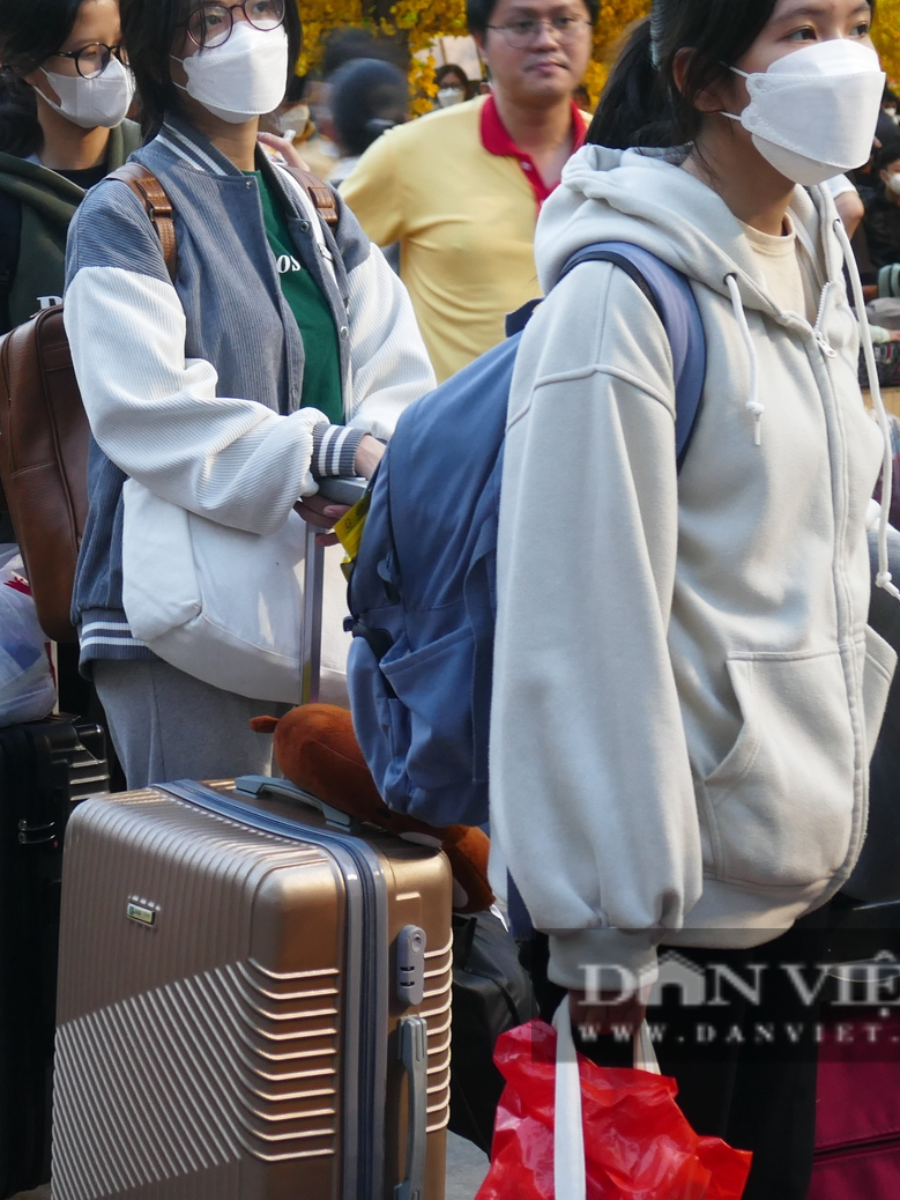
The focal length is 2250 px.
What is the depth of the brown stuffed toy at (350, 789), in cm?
263.1
